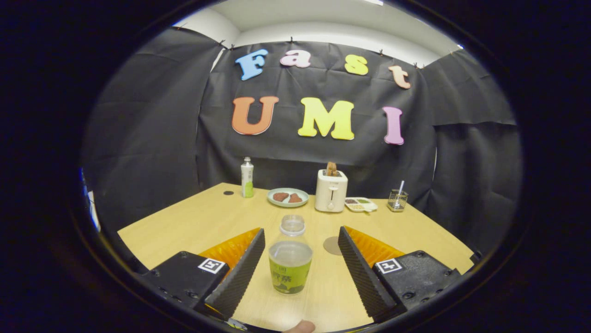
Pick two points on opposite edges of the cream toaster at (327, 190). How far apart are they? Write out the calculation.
Actual span ≈ 11.8 cm
Opposite edges: (316, 189), (346, 192)
Span in the image = √((346 - 316)² + (192 - 189)²) = 30 px
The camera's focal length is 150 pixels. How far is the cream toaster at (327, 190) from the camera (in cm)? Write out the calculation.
Distance from the camera = focal length · actual span / span in the image = 150 · 11.8 / 30 = 59.0 cm
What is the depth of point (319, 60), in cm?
78.9
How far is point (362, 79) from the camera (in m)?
0.781
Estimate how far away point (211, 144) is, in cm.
84.7
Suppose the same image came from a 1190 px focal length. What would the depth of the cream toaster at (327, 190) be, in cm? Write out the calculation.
Distance from the camera = focal length · actual span / span in the image = 1190 · 11.8 / 30 = 468.1 cm
